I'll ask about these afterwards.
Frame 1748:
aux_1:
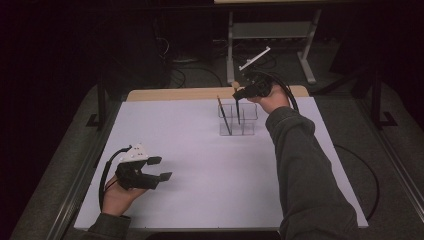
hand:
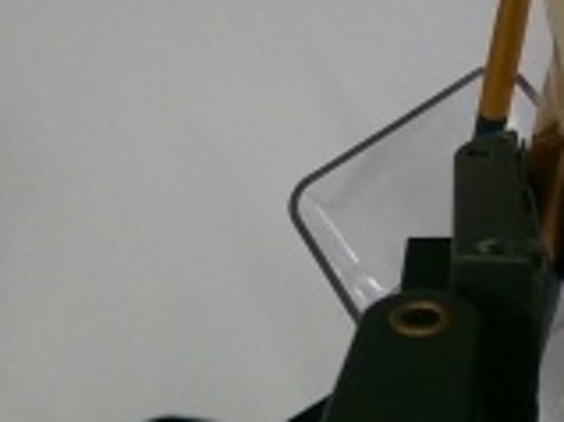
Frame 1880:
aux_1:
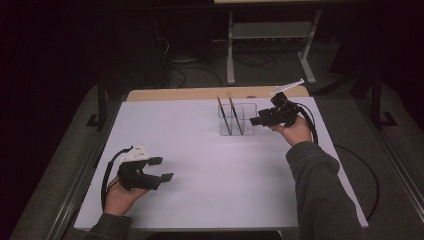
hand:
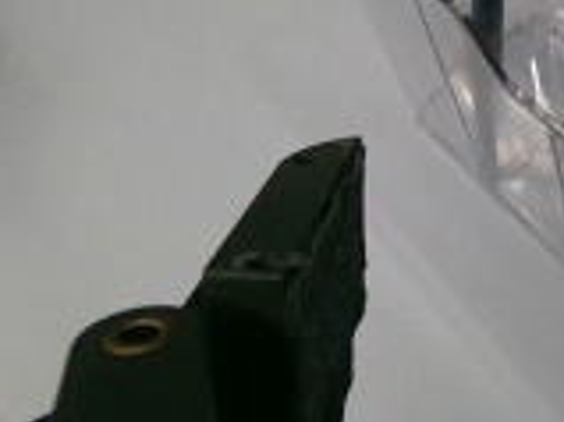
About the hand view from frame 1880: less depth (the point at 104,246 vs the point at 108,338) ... point at 108,338
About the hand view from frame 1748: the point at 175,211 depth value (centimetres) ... 31
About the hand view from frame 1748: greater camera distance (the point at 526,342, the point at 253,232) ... point at 253,232
